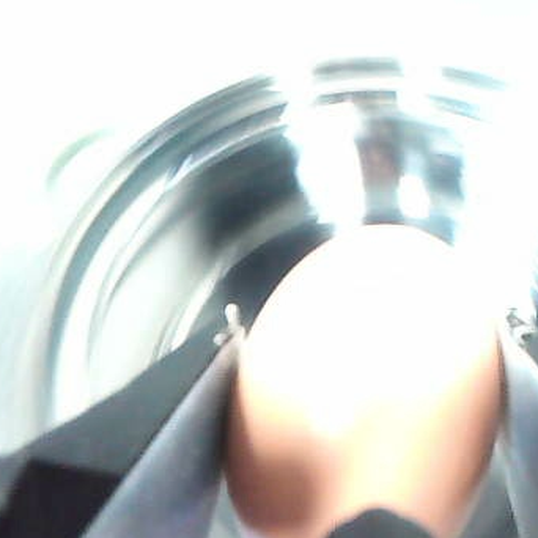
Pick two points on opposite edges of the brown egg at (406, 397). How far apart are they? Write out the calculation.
Real span ≈ 4.3 cm
Opposite edges: (233, 397), (501, 397)
Span in the image = 501 - 233 = 268 px
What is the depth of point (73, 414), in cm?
8.8
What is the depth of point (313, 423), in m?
0.100
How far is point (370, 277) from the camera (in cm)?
11.6
